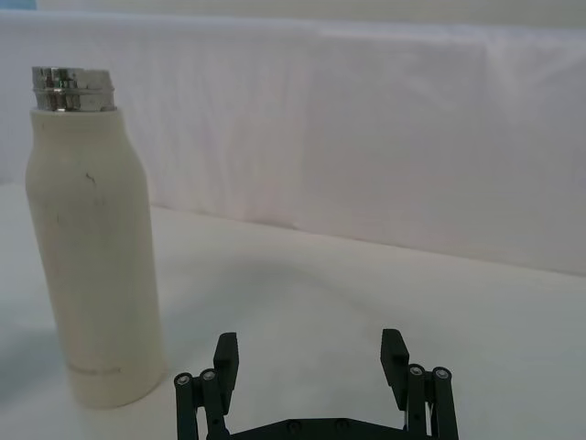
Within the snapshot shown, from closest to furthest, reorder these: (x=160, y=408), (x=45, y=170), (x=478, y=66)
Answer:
(x=45, y=170) → (x=160, y=408) → (x=478, y=66)

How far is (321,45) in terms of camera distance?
46.5cm

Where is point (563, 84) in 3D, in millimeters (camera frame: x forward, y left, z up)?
(411, -309, 162)

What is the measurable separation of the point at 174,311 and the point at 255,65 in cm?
34.2

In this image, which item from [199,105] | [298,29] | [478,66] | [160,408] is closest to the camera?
[160,408]

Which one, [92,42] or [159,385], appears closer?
[159,385]

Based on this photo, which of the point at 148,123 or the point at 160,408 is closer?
the point at 160,408

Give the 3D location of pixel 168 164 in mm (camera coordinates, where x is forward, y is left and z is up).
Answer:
(594, 211, 101)

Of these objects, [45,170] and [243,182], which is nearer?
[45,170]

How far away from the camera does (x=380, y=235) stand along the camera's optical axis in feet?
1.785

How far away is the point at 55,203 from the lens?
19.7cm

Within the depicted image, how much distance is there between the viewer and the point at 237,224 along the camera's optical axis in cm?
59.2

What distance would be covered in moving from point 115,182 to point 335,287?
28.5cm

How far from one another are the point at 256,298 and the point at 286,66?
1.018 feet

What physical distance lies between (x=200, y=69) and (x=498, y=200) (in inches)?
17.83

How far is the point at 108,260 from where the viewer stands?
0.713ft

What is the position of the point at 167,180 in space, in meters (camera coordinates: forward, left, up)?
(0.606, 0.217, 0.077)

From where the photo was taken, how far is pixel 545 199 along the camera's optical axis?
463 millimetres

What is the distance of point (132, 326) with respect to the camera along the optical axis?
0.241 meters

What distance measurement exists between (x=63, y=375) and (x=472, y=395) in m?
0.323

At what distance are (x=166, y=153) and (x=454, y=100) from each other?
1.426 feet

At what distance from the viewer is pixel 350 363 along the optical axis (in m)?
0.311

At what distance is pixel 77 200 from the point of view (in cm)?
19.8
